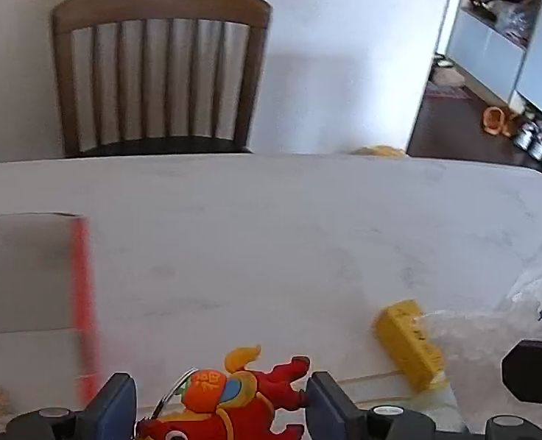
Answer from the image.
depth at point (87, 121): 45.1 in
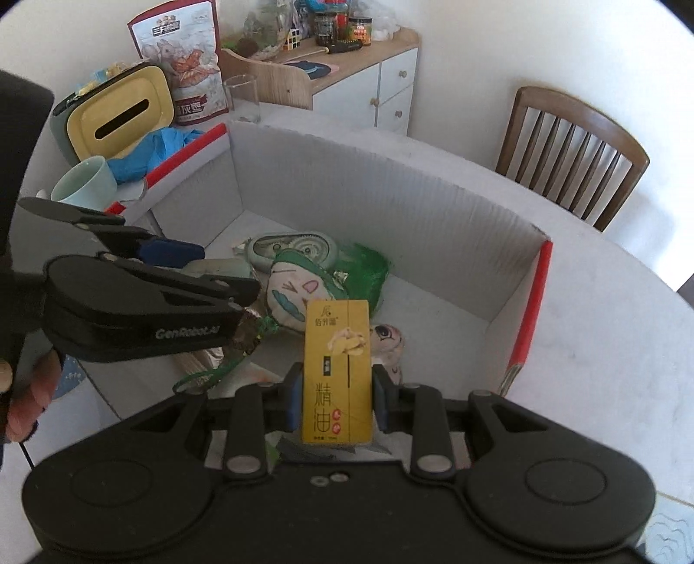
depth at point (104, 386): 8.7 in
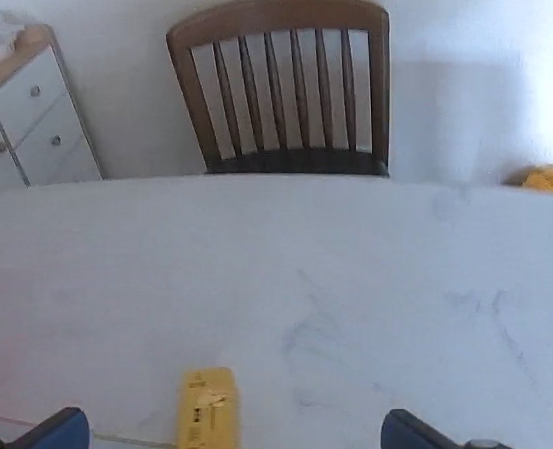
depth at point (211, 230): 18.8 in
